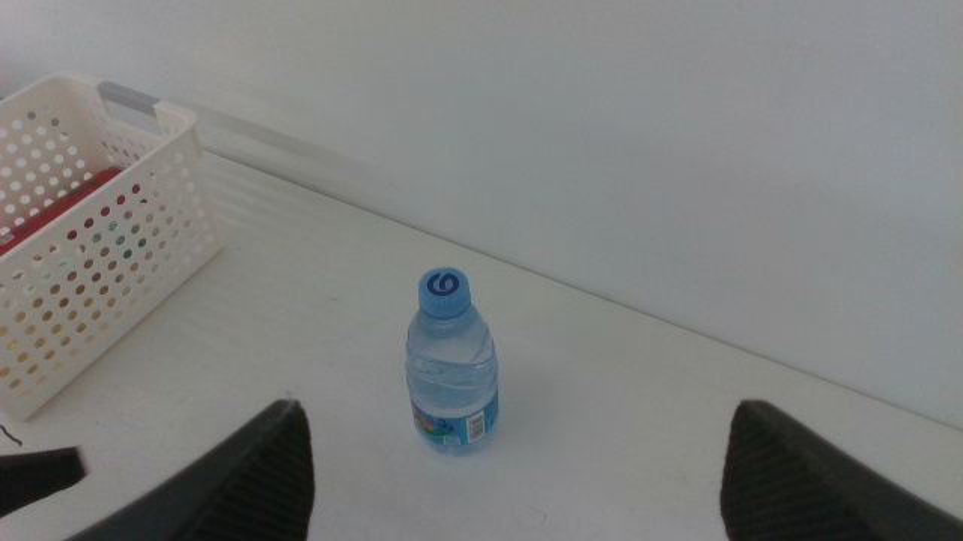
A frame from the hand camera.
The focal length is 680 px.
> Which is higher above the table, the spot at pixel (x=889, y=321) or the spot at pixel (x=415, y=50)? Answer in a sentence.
It's the spot at pixel (x=415, y=50).
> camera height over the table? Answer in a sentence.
It's 0.464 m up.
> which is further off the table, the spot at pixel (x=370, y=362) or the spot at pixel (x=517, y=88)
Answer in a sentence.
The spot at pixel (x=517, y=88) is higher.
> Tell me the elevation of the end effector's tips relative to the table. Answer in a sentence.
The drop is 0.356 m.
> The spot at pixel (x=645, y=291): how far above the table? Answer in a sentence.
It's 0.027 m up.
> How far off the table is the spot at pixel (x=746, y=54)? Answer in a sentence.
Its height is 0.258 m.
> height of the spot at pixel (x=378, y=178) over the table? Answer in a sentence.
It's 0.051 m up.
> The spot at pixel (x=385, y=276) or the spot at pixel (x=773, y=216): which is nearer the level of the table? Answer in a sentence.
It's the spot at pixel (x=385, y=276).
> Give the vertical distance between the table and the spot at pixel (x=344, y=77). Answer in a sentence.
It's 0.159 m up.
